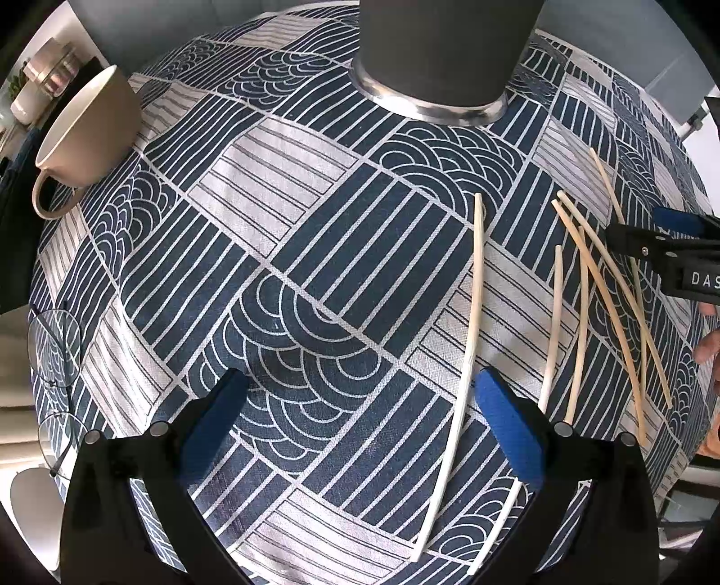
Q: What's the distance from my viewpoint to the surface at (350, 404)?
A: ~11.0 centimeters
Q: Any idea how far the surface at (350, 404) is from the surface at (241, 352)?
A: ~5.3 centimeters
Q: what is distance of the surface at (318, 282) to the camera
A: ~12.1 centimeters
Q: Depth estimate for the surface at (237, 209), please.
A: ~12.9 centimeters
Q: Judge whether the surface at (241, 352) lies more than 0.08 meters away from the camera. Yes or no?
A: yes
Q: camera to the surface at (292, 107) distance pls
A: ~14.5 centimeters
